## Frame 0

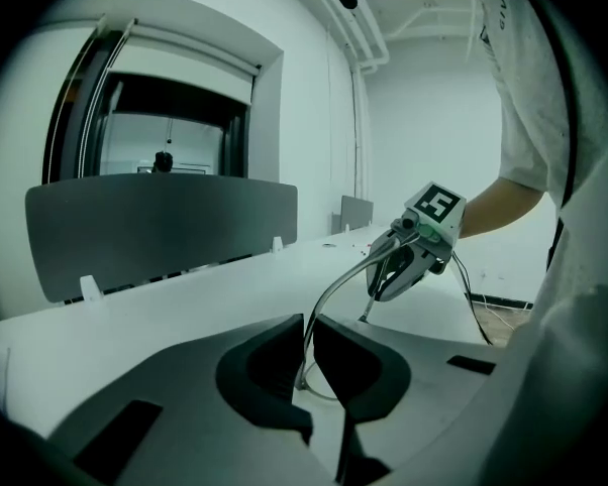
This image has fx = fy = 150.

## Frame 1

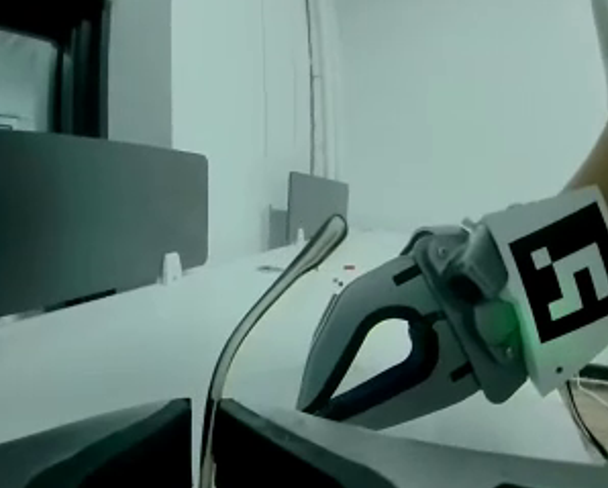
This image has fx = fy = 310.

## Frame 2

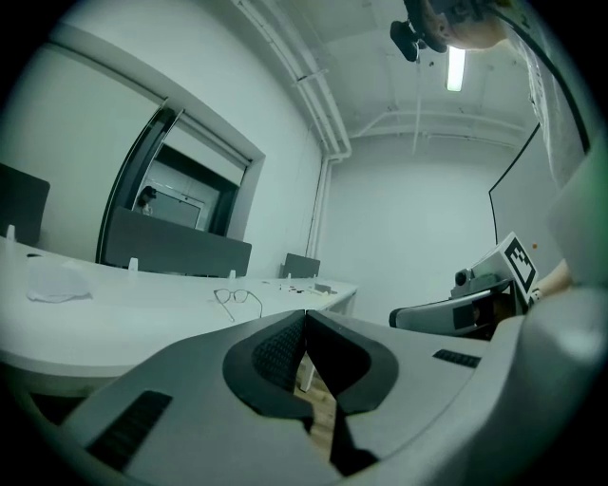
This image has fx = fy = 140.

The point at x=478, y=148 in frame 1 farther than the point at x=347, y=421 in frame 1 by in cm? 148.6 centimeters
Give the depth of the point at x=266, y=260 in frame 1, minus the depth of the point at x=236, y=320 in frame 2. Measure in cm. 45.4 centimeters
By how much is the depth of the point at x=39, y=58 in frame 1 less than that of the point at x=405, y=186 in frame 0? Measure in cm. 76.0 centimeters
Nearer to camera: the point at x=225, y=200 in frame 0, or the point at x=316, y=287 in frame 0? the point at x=316, y=287 in frame 0
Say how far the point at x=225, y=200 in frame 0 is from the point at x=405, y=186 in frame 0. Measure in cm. 173.8 centimeters
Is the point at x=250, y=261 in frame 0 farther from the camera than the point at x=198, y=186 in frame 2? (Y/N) N
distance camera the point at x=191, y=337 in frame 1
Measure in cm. 34.1 centimeters
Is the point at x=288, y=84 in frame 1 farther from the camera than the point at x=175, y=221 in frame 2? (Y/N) Y
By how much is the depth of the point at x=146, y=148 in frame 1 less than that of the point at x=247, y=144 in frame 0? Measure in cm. 25.9 centimeters
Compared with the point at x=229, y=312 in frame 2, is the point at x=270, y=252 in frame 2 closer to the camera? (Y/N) N
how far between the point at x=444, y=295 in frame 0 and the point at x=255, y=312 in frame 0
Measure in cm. 40.7 centimeters
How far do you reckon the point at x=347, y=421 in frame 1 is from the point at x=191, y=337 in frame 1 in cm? 23.1 centimeters
